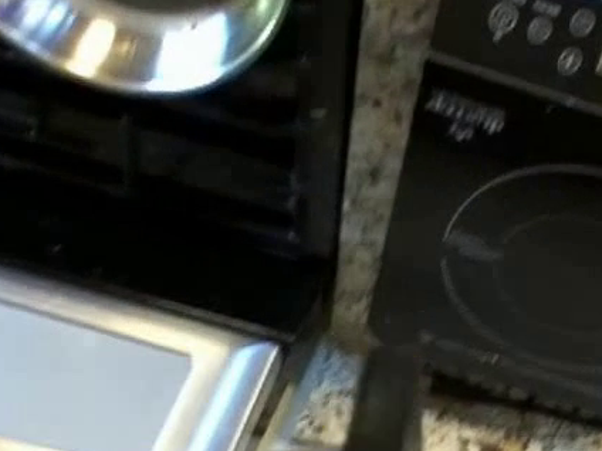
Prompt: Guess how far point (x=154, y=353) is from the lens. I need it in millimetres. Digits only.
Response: 815

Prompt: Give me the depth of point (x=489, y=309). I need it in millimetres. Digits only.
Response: 798

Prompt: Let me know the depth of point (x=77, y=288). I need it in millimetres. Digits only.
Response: 854

